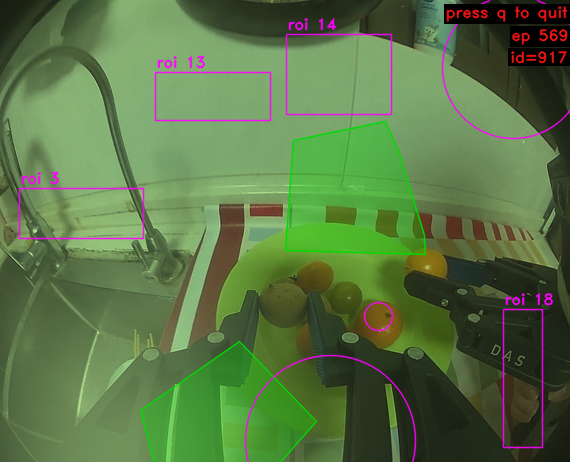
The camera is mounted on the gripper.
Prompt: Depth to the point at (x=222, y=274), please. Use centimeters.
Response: 22.4 cm

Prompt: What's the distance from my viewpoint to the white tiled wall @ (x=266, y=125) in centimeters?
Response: 21.8 cm

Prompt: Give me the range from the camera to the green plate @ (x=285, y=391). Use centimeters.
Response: 12.6 cm

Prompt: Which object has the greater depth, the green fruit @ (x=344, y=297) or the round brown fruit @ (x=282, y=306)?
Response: the green fruit

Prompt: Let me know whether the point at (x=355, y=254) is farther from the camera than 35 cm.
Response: nope

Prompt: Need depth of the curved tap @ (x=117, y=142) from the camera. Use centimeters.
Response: 12.7 cm

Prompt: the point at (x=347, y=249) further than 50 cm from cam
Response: nope

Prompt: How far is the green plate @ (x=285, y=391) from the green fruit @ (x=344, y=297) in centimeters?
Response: 8.9 cm

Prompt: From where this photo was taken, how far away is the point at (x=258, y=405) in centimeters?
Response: 11.4 cm

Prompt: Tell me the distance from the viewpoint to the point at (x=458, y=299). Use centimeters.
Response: 8.7 cm

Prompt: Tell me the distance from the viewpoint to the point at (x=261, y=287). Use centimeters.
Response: 19.5 cm

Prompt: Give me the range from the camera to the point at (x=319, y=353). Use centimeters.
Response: 8.0 cm

